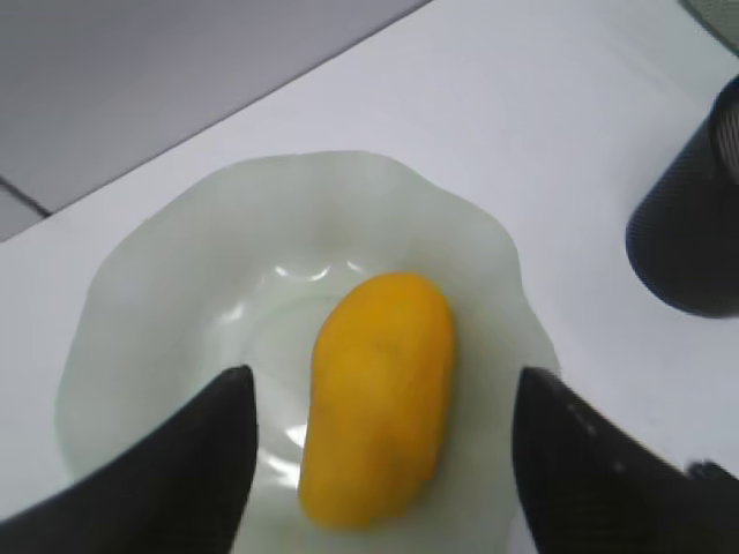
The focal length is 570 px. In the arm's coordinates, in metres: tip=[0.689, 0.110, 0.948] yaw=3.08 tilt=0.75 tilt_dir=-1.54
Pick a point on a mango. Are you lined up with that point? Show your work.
Mango: at (380, 391)
Spot straight below the gripper: (400, 451)
Offset right in the image ≈ -0.007 m
Offset up in the image ≈ 0.024 m
Image right, in the arm's axes = (cos(yaw), sin(yaw)) = (cos(3.08), sin(3.08)) = (-0.998, 0.062)
Image up, in the arm's axes = (-sin(yaw), cos(yaw)) = (-0.062, -0.998)
Move = offset right * image right + offset up * image up = -0.007 * (-0.998, 0.062) + 0.024 * (-0.062, -0.998) = (0.005, -0.024) m
Goal = tip + move = (0.689, 0.110) + (0.005, -0.024) = (0.694, 0.086) m
Length of the move = sqrt(0.005^2 + (-0.024)^2) = 0.025 m
Lined up (within 0.02 m)? 0.025 >= 0.02, so no
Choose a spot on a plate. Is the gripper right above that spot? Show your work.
Plate: at (173, 264)
Spot straight below the gripper: (400, 451)
Offset right in the image ≈ -0.112 m
Offset up in the image ≈ 0.087 m
Image right, in the arm's axes = (cos(yaw), sin(yaw)) = (cos(3.08), sin(3.08)) = (-0.998, 0.062)
Image up, in the arm's axes = (-sin(yaw), cos(yaw)) = (-0.062, -0.998)
Move = offset right * image right + offset up * image up = -0.112 * (-0.998, 0.062) + 0.087 * (-0.062, -0.998) = (0.106, -0.094) m
Goal = tip + move = (0.689, 0.110) + (0.106, -0.094) = (0.795, 0.016) m
Length of the move = sqrt(0.106^2 + (-0.094)^2) = 0.142 m
Lined up (within 0.02 m)? 0.142 >= 0.02, so no
